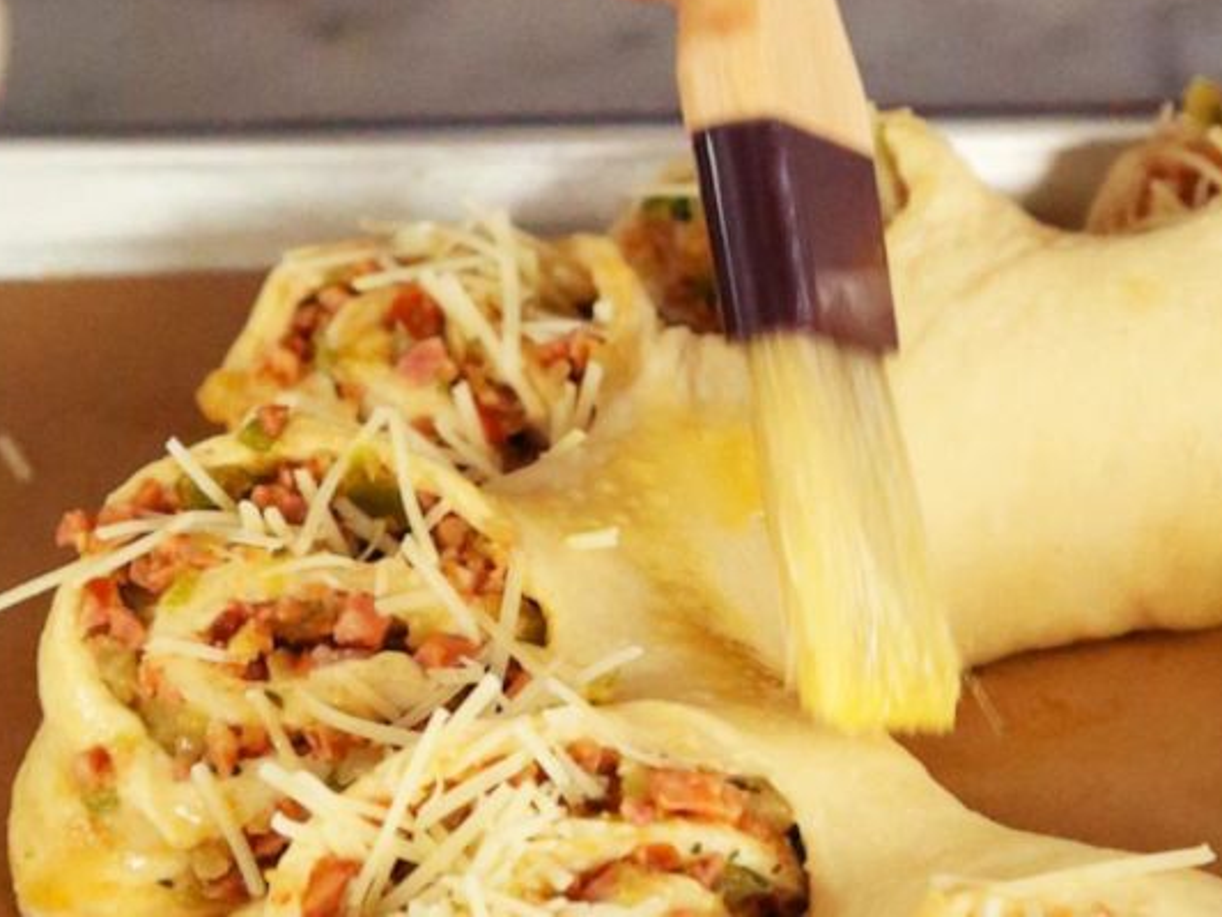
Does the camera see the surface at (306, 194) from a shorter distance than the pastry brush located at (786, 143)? no
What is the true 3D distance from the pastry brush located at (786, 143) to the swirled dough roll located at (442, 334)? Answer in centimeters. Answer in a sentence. The real-world distance between the pastry brush located at (786, 143) and the swirled dough roll located at (442, 334) is approximately 8.7 cm.
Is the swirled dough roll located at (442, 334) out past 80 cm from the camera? no
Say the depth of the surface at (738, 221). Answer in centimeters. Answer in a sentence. The estimated depth of the surface at (738, 221) from the camera is 48.5 cm.
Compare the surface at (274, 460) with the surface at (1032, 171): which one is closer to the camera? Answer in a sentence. Between the surface at (1032, 171) and the surface at (274, 460), the nearer to the camera turns out to be the surface at (274, 460).
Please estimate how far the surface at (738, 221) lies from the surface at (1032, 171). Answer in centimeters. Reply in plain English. Straight-line distance, the surface at (738, 221) to the surface at (1032, 171): 14.7 cm.
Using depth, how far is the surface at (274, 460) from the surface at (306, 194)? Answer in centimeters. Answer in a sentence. The Euclidean distance from the surface at (274, 460) to the surface at (306, 194) measures 10.5 cm.
